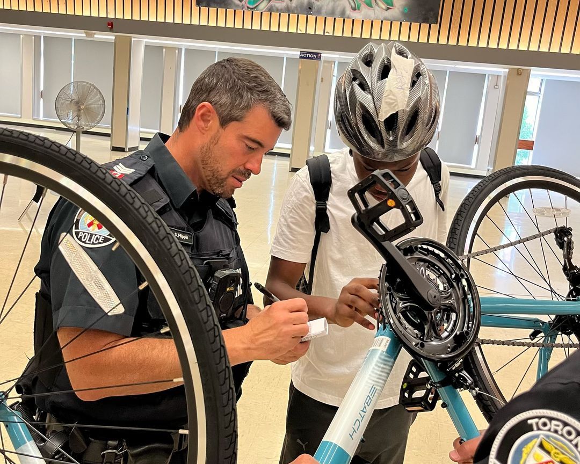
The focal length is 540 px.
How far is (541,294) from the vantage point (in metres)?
4.45

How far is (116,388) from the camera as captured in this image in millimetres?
1017

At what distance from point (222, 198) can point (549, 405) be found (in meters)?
1.03

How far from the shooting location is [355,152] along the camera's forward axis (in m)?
1.31

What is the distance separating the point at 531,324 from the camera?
1.34 meters

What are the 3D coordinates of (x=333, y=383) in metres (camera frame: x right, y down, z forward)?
(0.11, 0.40, 1.42)

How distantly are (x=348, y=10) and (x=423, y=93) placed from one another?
947 cm

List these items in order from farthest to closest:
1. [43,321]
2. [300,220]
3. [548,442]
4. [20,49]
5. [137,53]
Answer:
1. [20,49]
2. [137,53]
3. [300,220]
4. [43,321]
5. [548,442]

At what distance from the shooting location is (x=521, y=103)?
34.7 feet

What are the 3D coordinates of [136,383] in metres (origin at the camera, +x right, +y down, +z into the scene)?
(-0.27, 0.27, 0.94)

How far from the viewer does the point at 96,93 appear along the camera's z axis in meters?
7.26

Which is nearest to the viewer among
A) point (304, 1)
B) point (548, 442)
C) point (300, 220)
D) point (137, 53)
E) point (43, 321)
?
point (548, 442)

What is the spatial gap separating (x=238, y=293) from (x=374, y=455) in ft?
2.24

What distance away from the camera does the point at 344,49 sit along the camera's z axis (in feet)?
33.0

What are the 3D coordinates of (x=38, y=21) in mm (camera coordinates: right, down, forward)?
(-5046, -4236, 10758)

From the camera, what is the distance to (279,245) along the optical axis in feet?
4.56

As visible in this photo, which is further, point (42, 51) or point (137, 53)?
point (42, 51)

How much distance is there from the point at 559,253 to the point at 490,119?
28.8 ft

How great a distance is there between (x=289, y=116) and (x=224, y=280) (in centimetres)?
47

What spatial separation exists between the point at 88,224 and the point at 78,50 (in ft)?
54.1

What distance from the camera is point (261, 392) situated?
279 cm

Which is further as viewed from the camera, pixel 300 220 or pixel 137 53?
pixel 137 53

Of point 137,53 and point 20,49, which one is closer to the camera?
point 137,53
